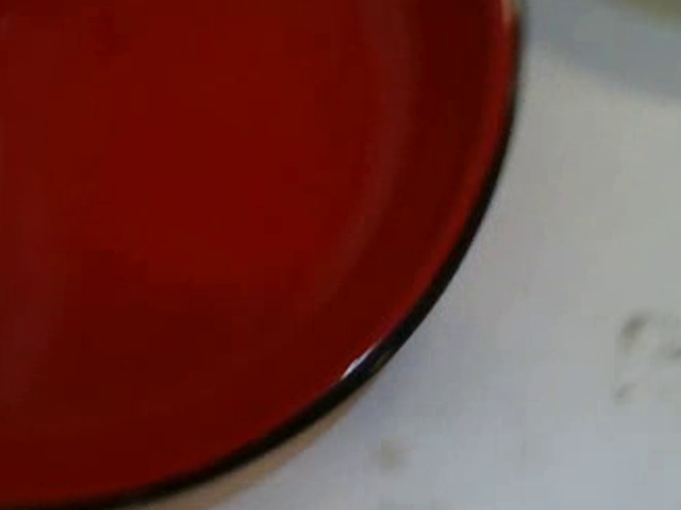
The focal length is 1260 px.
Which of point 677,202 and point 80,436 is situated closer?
point 80,436

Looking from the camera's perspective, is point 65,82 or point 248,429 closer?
point 248,429

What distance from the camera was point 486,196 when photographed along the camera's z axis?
311 mm

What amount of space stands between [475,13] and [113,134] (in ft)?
0.334

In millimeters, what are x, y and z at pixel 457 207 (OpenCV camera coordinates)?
(28, -11, 308)

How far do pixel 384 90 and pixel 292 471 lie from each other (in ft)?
0.348

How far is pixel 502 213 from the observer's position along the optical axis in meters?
0.350

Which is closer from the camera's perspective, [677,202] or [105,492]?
[105,492]

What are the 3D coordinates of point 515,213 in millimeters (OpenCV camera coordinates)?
(47, -11, 350)

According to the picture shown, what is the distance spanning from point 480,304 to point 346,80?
7.2 centimetres

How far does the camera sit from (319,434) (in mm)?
326

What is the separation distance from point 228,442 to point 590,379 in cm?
9.9

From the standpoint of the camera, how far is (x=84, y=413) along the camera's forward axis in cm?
31.6

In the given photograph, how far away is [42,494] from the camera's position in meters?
0.289

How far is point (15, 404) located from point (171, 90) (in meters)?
0.099

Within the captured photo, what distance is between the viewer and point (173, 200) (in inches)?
13.44

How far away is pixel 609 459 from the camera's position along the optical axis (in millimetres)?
327

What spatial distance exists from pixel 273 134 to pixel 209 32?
38 millimetres

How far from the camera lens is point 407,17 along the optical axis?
0.353 m

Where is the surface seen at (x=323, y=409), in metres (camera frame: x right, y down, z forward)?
(-0.004, 0.037, 0.298)

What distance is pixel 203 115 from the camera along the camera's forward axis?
0.351 metres
